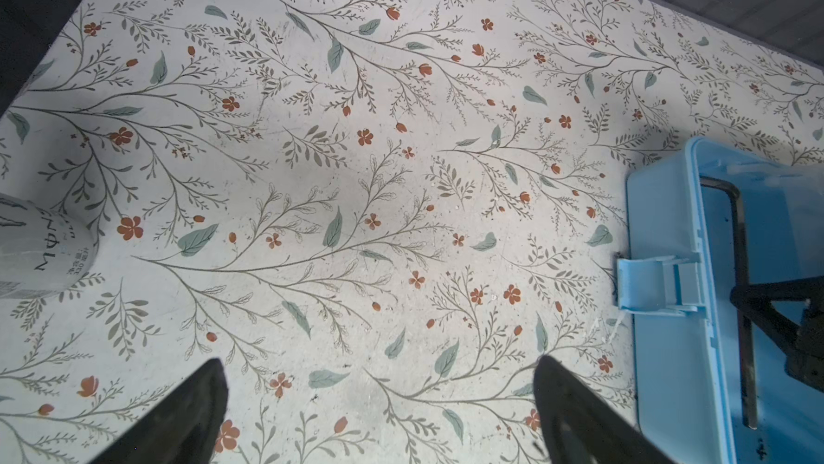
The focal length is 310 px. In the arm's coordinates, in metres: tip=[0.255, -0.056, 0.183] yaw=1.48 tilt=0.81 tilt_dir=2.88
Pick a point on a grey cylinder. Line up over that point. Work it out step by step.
Grey cylinder: at (9, 248)
Spot straight below the gripper: (338, 337)
Gap right in the picture ≈ -0.186 m
Gap up in the picture ≈ 0.049 m
Picture right, in the arm's axes = (cos(yaw), sin(yaw)) = (cos(1.48), sin(1.48)) = (0.091, 0.996)
Picture up, in the arm's axes = (-sin(yaw), cos(yaw)) = (-0.996, 0.091)
Move = gap right × picture right + gap up × picture up = -0.186 × (0.091, 0.996) + 0.049 × (-0.996, 0.091) = (-0.066, -0.181) m
New position = tip + move = (0.255, -0.056) + (-0.066, -0.181) = (0.189, -0.237) m
Distance to move = √((-0.066)² + (-0.181)²) = 0.193 m
Lined up to begin with (within 0.02 m)? 0.193 ≥ 0.02, so no
